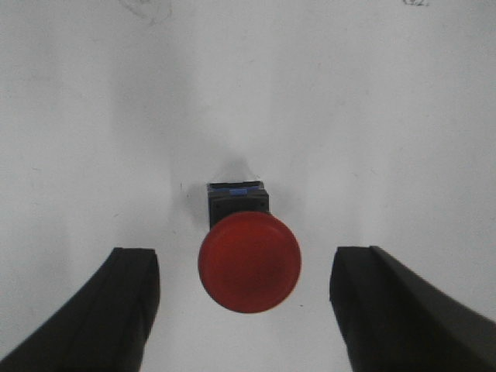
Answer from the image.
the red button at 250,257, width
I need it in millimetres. 39 millimetres
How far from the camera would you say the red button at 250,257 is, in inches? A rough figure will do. 6 inches
